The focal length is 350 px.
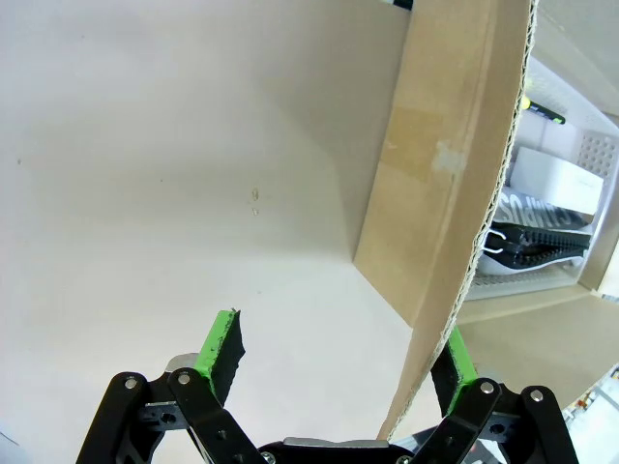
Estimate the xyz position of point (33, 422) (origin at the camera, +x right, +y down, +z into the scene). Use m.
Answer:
(-0.331, 0.222, 0.280)

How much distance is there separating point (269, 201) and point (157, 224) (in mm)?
91

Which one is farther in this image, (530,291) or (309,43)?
(530,291)

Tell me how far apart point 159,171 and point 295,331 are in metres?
0.202

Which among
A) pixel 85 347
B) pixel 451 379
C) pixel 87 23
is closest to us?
pixel 451 379

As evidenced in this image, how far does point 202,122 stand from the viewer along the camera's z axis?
236 mm

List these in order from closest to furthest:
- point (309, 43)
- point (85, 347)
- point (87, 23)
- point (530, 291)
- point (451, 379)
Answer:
point (451, 379)
point (87, 23)
point (309, 43)
point (85, 347)
point (530, 291)

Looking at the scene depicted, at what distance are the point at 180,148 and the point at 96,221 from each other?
0.288ft

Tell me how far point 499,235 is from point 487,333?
0.089 m

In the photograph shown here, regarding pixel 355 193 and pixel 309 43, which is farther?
pixel 355 193

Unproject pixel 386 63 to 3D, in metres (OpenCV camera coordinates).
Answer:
(0.063, -0.143, 0.261)

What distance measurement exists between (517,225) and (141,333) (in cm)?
35.7

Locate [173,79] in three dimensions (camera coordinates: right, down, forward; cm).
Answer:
(-9.6, -11.0, 21.6)

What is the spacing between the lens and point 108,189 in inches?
9.08

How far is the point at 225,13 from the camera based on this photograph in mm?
207

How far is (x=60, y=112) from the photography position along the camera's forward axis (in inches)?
7.62

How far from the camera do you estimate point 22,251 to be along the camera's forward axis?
0.719 feet

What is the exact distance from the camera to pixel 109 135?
0.707ft

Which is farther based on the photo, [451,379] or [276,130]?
[276,130]

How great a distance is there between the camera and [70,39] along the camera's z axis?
0.174 m

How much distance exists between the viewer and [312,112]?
0.261 metres

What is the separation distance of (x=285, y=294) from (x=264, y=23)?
231 millimetres

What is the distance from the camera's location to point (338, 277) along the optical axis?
335 mm
